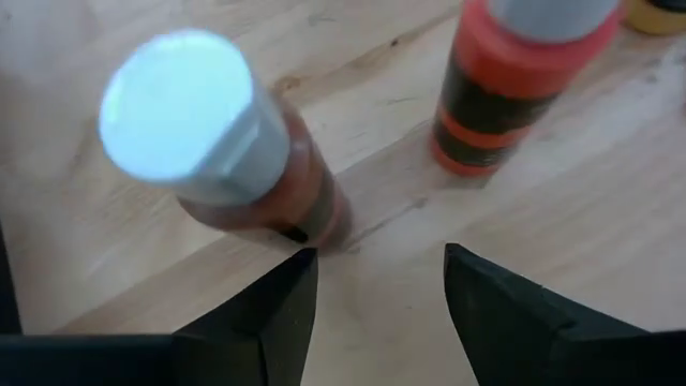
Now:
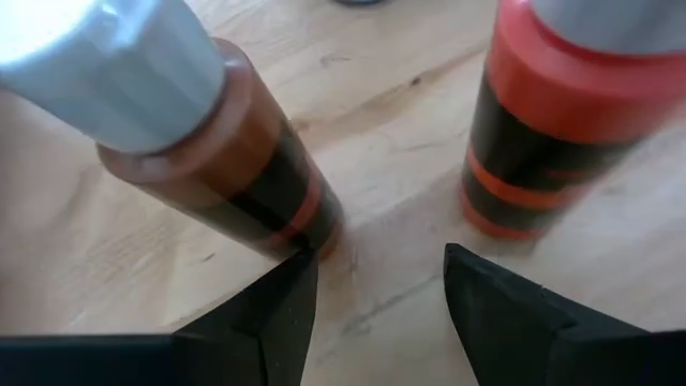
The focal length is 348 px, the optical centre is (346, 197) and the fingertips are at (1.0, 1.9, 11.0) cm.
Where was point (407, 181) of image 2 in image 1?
[388, 130]
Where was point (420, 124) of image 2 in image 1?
[399, 81]
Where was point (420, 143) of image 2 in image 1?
[399, 97]
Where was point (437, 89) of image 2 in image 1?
[414, 50]
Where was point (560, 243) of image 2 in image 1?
[508, 177]
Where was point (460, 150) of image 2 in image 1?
[432, 105]
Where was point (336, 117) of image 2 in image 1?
[323, 75]
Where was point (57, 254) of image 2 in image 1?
[77, 199]
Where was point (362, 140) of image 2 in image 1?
[348, 96]
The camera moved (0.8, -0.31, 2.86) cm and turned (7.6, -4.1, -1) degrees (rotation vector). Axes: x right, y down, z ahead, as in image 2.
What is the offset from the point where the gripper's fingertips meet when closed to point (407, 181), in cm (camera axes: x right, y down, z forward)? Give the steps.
In image 1: (388, 130)
Lens distortion: small
Corrected for the turn = (388, 130) rotated by (-7.6, 4.1, 1) degrees = (413, 177)
Disparity in x = 413 - 407 = 6 px, too small to triangulate
Depth by eye: about 14.1 cm
Right of the camera = (x - centre x) * depth / focal length = (407 - 346) * 14.1 / 348 = 2.5 cm
Down from the camera = (y - centre y) * depth / focal length = (181 - 197) * 14.1 / 348 = -0.6 cm
Offset = (right, down, depth) - fingertips = (2.5, -0.6, 14.1) - (1.0, 1.9, 11.0) = (1.5, -2.5, 3.1) cm
Between the fingers? no
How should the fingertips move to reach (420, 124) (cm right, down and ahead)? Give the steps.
In image 1: (399, 81)
Lens distortion: small
Corrected for the turn = (399, 81) rotated by (-7.6, 4.1, 1) degrees = (424, 130)
Disparity in y = 130 - 124 = 6 px, too small to triangulate
Depth by eye: about 14.9 cm
Right of the camera = (x - centre x) * depth / focal length = (420 - 346) * 14.9 / 348 = 3.2 cm
Down from the camera = (y - centre y) * depth / focal length = (124 - 197) * 14.9 / 348 = -3.1 cm
Offset = (right, down, depth) - fingertips = (3.2, -3.1, 14.9) - (1.0, 1.9, 11.0) = (2.2, -5.0, 3.9) cm
Between the fingers? no
